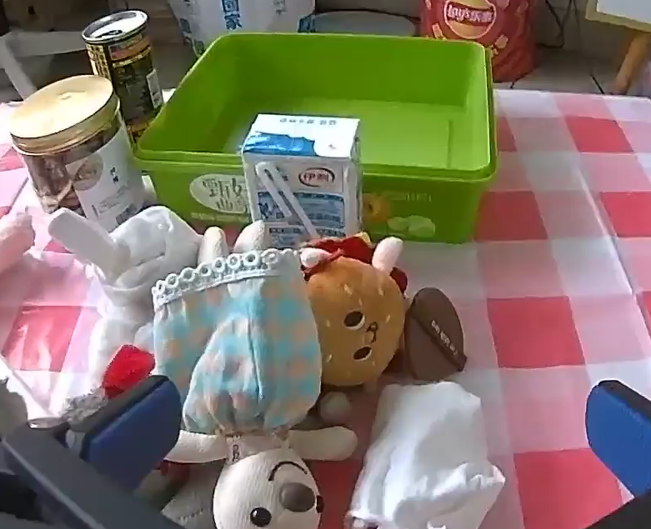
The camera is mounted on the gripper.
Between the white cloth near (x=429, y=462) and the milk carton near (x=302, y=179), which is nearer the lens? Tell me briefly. Going with the white cloth.
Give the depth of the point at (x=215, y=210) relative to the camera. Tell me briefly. Close to 0.451 m.
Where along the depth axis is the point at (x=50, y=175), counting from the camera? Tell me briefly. That's 0.409 m.
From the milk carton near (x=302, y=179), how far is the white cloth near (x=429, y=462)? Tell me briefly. Just about 0.173 m.
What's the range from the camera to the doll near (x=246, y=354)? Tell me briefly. Looks like 0.264 m.
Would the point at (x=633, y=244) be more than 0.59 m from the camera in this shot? no
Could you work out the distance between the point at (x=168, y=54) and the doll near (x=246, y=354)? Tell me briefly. Straight line: 1.306 m.
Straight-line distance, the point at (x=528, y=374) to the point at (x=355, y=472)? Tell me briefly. The distance is about 0.119 m.
